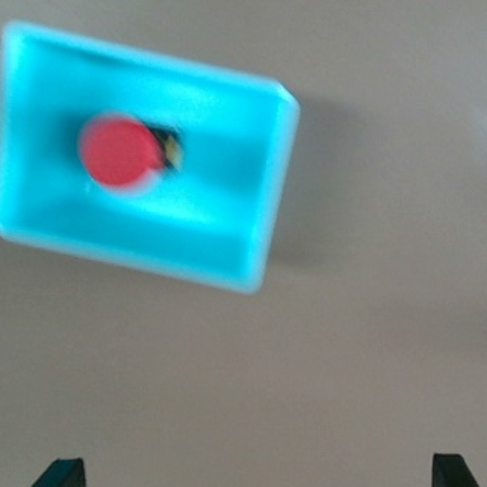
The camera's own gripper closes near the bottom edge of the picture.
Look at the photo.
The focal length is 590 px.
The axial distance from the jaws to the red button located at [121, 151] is 13.6 centimetres.
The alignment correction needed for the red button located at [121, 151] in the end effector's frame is 7.8 centimetres to the left and 9.9 centimetres up.
